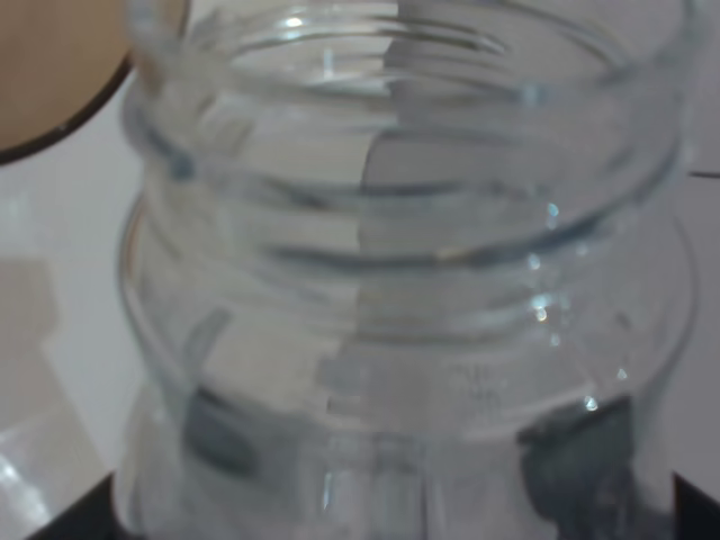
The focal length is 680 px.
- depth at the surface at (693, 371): 235 millimetres
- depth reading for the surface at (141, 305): 228 millimetres
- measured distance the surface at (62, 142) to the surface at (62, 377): 72 millimetres
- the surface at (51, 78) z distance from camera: 197 millimetres
